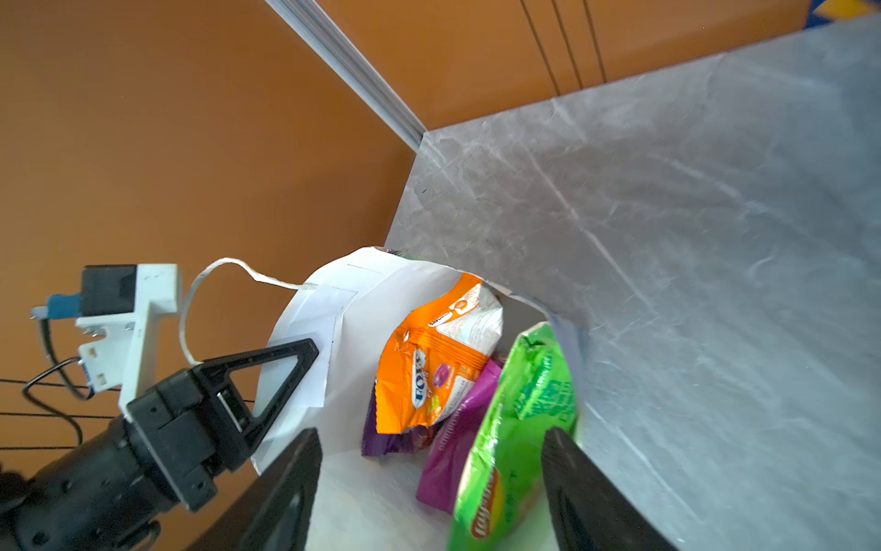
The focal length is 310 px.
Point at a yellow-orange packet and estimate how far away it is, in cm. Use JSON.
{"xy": [438, 349], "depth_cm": 24.9}
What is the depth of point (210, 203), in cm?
48.9
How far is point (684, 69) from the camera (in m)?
0.412
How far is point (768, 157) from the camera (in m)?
0.323
